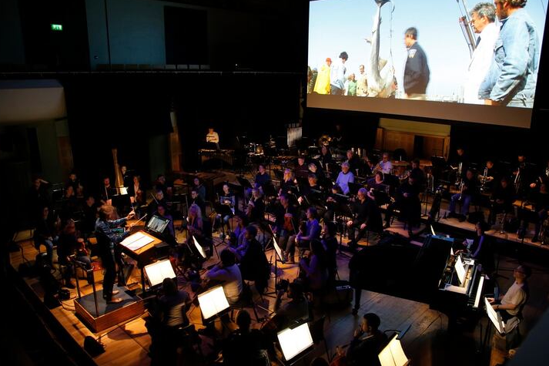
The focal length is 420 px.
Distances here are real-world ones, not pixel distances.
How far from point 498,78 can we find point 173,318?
1102 centimetres

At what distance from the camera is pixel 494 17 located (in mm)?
11456

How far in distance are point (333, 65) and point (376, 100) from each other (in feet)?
8.51

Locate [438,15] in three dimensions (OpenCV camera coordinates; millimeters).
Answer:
(5116, -5208, 13097)

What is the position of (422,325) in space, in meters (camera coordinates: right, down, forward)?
(2.46, 2.37, 6.91)

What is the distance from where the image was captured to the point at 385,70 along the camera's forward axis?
1488 cm

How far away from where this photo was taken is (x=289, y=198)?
9623 mm

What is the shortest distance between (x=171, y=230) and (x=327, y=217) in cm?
360

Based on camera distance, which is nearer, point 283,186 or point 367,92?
point 283,186

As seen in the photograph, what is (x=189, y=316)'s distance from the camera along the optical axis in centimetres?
734

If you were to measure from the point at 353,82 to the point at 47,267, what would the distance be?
12.3 m

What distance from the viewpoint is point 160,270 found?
680cm

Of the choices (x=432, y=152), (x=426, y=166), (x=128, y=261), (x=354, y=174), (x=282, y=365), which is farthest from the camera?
(x=432, y=152)

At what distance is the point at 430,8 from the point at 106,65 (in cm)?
1082

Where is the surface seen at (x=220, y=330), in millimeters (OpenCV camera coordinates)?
(-854, 2347, 6671)

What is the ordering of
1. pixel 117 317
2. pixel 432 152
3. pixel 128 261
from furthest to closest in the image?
pixel 432 152 > pixel 128 261 > pixel 117 317

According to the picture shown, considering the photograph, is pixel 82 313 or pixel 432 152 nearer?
pixel 82 313

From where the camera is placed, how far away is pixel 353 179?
36.5ft

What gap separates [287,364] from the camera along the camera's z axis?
16.3 feet

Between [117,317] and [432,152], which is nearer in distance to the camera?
[117,317]

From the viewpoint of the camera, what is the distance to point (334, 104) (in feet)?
56.2

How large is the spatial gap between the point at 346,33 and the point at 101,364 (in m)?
13.8

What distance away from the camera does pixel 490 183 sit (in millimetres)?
11886
